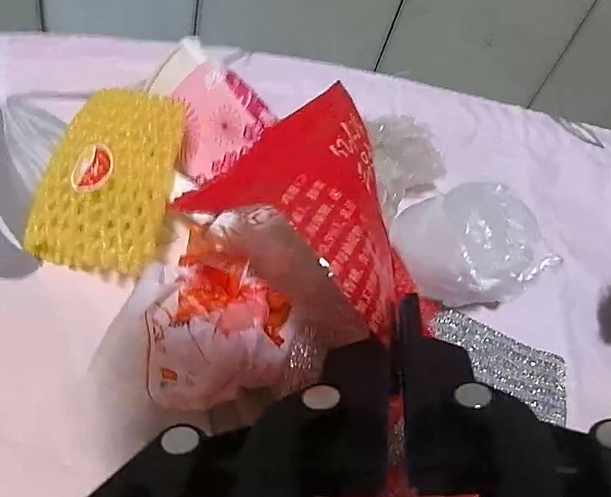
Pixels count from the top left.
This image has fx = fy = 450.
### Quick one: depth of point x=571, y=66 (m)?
0.854m.

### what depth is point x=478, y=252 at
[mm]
It's 172mm away.

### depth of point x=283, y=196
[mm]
I'd estimate 106mm.

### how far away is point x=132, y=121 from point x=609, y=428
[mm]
About 186mm, straight-line.

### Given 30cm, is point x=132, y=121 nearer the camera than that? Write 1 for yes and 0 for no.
1

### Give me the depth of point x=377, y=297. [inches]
4.3in or so.

